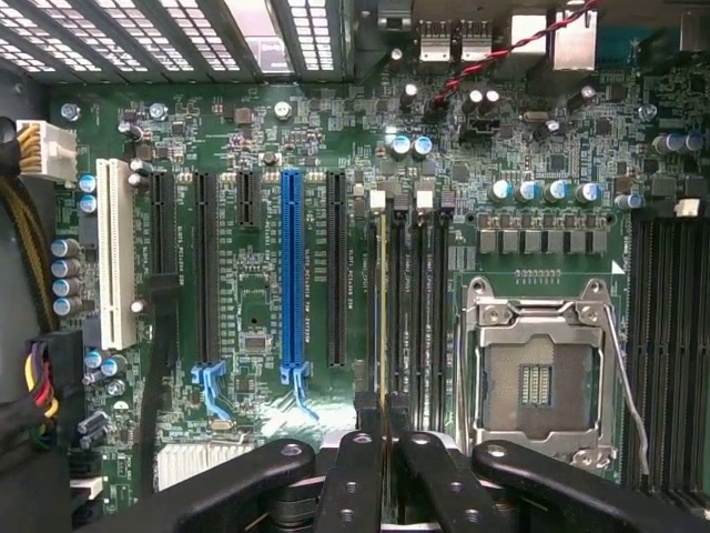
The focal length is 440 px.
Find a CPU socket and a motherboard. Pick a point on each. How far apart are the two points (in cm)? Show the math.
CPU socket: pixel (540, 352), depth ≈ 20.6 cm
Motherboard: pixel (318, 244), depth ≈ 20.7 cm
Gap in the image plane ≈ 11.7 cm
Depth gap = 20.7 - 20.6 = 0.1 cm
Straight-line distance = sqrt(gap in the image plane^2 + depth gap^2) = sqrt(11.7^2 + 0.1^2) = 11.7 cm
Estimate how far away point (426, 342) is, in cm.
20.8
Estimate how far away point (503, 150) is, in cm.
20.4
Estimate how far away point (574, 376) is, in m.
0.207
